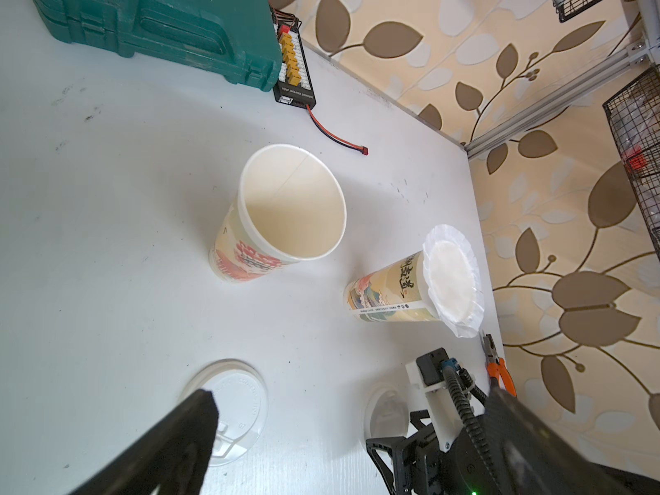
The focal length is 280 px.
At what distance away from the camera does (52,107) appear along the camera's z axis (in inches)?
11.35

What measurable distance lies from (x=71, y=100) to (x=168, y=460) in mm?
364

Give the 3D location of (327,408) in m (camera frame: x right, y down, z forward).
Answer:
(-0.002, 0.195, 0.357)

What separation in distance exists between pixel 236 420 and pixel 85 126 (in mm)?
317

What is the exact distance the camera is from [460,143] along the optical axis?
81.6 cm

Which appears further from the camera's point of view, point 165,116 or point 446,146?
point 446,146

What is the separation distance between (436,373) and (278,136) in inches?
14.84

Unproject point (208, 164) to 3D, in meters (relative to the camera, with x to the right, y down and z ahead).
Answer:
(-0.149, -0.097, 0.356)

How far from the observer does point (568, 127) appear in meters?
0.637

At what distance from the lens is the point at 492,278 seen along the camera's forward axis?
2.437ft

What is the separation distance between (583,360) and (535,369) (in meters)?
0.101

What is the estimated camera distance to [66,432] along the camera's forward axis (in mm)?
237

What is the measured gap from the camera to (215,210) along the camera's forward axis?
0.347 meters

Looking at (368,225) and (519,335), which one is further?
(519,335)

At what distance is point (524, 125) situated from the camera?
71.0 cm

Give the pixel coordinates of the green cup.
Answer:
(389, 291)

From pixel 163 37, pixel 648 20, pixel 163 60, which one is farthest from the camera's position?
pixel 648 20

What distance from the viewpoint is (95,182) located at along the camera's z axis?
290 mm
